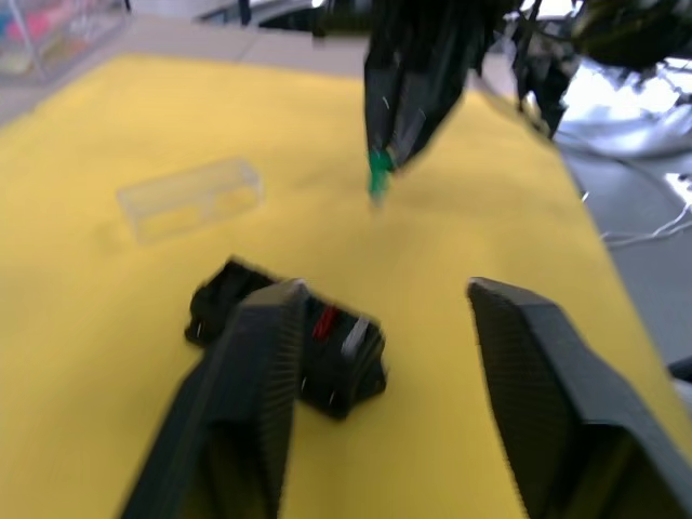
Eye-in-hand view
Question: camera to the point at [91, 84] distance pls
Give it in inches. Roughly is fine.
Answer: 18 inches.

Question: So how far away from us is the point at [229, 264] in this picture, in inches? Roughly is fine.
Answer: 9 inches.

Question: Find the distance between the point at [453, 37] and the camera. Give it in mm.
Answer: 139 millimeters.

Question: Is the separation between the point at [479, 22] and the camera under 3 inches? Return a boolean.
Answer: False

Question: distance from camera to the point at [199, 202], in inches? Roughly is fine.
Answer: 12 inches.

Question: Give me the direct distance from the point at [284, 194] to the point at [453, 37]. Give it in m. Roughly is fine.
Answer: 0.20 meters.

